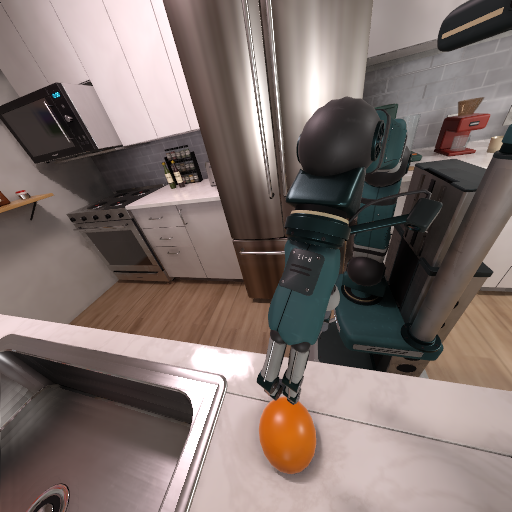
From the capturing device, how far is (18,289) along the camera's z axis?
5.140 ft

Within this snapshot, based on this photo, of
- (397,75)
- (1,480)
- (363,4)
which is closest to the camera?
(1,480)

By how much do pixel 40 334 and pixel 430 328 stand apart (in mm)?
1039

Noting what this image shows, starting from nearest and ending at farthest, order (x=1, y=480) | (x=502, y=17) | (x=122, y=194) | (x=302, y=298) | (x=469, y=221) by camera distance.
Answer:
(x=302, y=298) → (x=502, y=17) → (x=469, y=221) → (x=1, y=480) → (x=122, y=194)

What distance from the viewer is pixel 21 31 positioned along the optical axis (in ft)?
4.142

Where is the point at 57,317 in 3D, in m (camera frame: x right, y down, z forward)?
(-1.892, 0.586, 1.804)

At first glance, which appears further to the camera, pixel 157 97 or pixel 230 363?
pixel 157 97

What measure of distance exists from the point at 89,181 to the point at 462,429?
2958mm

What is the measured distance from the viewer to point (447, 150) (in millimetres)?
1169

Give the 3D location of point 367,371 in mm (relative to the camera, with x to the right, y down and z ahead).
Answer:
(184, 191, 312)

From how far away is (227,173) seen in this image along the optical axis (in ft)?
3.426

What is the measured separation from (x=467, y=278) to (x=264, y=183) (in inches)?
34.35

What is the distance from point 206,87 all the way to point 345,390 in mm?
1159

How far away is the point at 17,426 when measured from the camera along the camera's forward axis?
0.499m

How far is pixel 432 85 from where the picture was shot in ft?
3.940

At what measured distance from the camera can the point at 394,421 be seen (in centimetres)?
25.9

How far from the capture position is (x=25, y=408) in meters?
0.533

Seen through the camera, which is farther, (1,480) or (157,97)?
(157,97)

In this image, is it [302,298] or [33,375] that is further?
[33,375]

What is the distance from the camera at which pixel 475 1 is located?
0.228 meters

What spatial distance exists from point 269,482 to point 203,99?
1214 millimetres

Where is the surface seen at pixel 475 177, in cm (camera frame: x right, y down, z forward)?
(46.1, -16.5, 39.7)

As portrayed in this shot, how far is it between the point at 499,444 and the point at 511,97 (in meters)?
1.973
